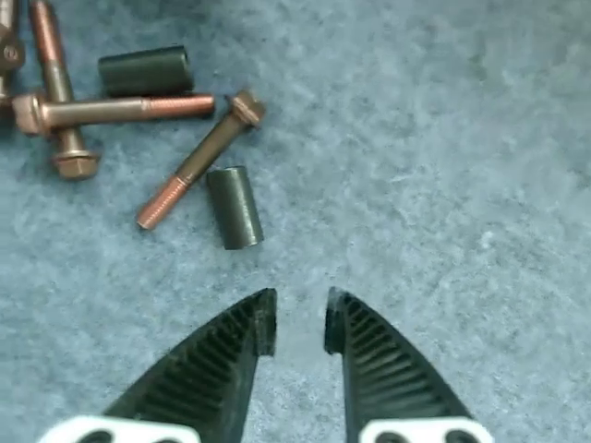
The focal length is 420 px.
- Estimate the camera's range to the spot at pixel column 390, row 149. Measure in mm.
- approx. 199 millimeters
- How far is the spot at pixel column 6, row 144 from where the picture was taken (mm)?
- approx. 178 millimeters
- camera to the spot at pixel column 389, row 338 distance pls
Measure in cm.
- approx. 10.4 centimeters
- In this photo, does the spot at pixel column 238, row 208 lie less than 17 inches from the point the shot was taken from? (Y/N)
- Y
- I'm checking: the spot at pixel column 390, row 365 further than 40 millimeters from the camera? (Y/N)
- Y
